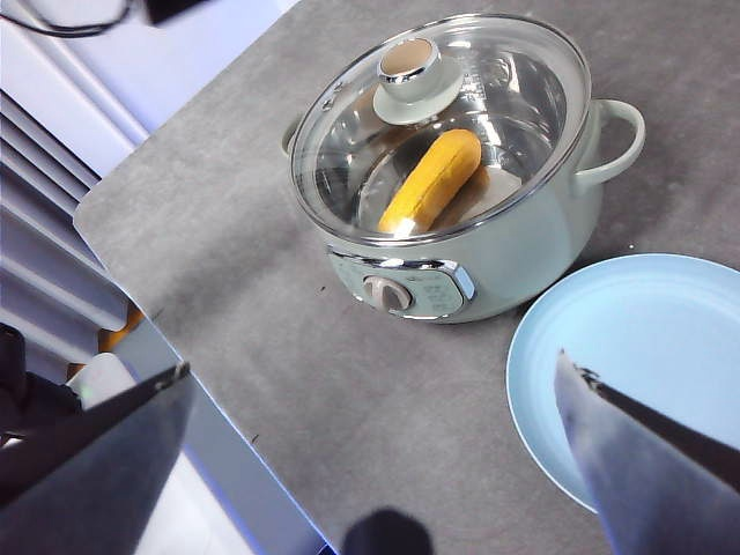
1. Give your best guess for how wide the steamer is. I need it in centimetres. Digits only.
24.6
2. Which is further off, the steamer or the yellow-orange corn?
yellow-orange corn
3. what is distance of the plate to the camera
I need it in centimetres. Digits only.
38.2
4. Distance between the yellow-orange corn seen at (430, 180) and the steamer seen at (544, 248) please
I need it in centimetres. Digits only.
11.5
